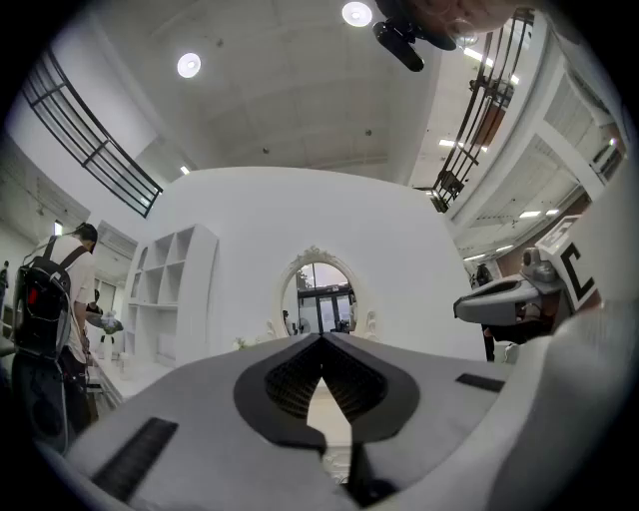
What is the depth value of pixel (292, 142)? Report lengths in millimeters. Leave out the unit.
3977
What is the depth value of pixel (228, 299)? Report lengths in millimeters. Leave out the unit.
975
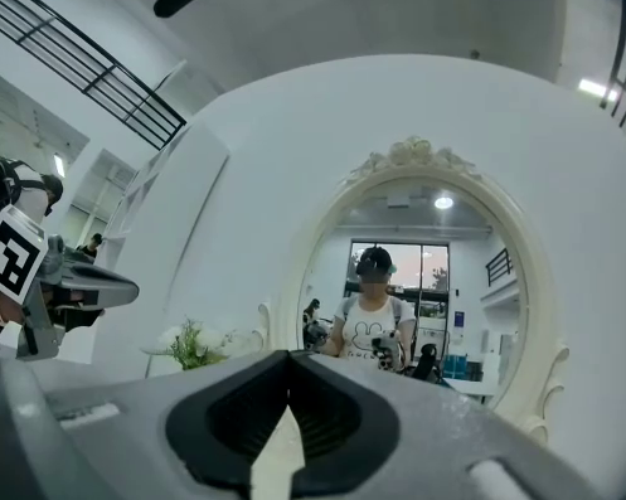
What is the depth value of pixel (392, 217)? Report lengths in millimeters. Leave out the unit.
452
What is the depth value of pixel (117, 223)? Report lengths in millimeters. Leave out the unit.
828
